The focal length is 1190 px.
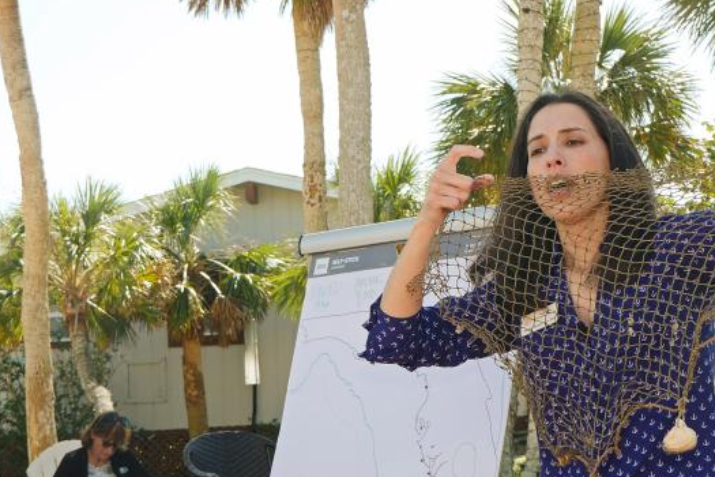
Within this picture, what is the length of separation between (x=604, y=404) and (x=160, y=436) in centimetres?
1696

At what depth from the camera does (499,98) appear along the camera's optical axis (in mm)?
13395

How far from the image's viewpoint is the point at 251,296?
17.1m

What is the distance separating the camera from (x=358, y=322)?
4032mm

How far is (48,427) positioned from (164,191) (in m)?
6.18

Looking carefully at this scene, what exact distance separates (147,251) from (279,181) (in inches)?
118

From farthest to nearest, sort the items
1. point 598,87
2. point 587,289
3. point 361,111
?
point 598,87, point 361,111, point 587,289

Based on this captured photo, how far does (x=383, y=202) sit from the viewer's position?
1529 cm

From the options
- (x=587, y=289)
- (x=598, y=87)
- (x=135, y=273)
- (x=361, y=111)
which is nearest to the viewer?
(x=587, y=289)

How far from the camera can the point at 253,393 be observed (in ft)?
58.5

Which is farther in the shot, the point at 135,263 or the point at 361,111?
the point at 135,263

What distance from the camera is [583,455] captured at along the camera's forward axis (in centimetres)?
187

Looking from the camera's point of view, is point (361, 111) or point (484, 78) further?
point (484, 78)

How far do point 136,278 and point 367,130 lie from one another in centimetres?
959

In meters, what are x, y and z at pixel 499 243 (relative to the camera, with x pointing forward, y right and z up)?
(2.20, 0.26, -0.01)

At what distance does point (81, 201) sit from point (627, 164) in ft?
50.6

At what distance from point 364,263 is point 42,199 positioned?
28.7 ft

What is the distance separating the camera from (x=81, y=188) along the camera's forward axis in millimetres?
16950

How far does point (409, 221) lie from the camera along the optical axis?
3.74 meters

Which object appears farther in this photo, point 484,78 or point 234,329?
point 234,329

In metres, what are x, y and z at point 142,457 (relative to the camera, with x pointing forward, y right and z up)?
(17.57, -3.16, -3.22)

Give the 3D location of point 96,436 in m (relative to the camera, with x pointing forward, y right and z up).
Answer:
(7.73, -1.69, -1.28)

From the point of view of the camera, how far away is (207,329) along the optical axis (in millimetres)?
17768
